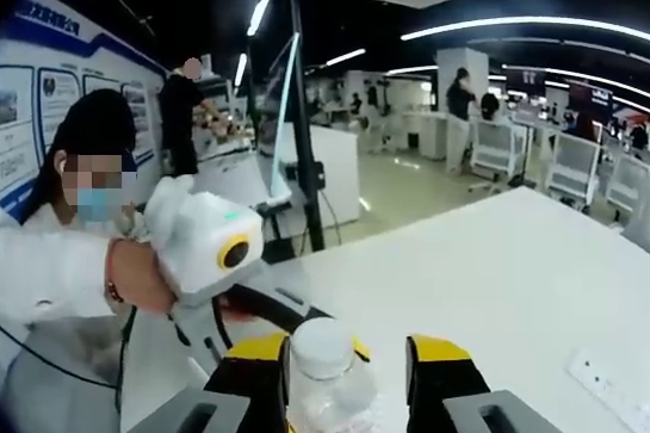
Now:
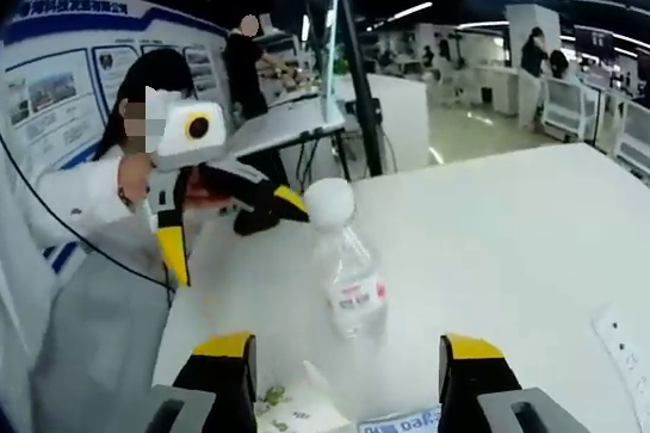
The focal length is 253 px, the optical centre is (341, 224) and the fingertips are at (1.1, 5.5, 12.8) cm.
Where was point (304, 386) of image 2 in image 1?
out of view
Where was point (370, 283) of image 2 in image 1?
[365, 413]
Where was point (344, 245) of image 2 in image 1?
[338, 390]
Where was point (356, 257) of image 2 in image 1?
[352, 400]
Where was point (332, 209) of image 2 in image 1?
[327, 364]
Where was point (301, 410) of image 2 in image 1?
out of view
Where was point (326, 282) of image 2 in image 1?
[318, 420]
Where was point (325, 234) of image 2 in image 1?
[320, 383]
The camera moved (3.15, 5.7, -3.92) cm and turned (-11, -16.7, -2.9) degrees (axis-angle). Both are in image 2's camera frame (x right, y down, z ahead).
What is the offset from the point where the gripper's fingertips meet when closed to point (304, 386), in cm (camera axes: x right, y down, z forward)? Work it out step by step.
In image 1: out of view, so can't triangulate
Estimated depth ≈ 18.8 cm
Right of the camera ≈ -3.2 cm
Down from the camera ≈ 14.4 cm
Offset = (right, down, depth) − fingertips = (-3.2, 14.4, 18.8) − (1.1, 5.5, 12.8) = (-4.3, 8.9, 6.0) cm
Is that point where the fingertips would close? no
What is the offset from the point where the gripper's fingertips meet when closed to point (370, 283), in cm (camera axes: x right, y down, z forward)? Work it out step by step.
In image 1: (365, 413)
Lens distortion: too large to triangulate
Estimated depth ≈ 18.7 cm
Right of the camera ≈ 2.2 cm
Down from the camera ≈ 4.5 cm
Offset = (right, down, depth) − fingertips = (2.2, 4.5, 18.7) − (1.1, 5.5, 12.8) = (1.1, -1.0, 5.9) cm
Is that point where the fingertips would close? no
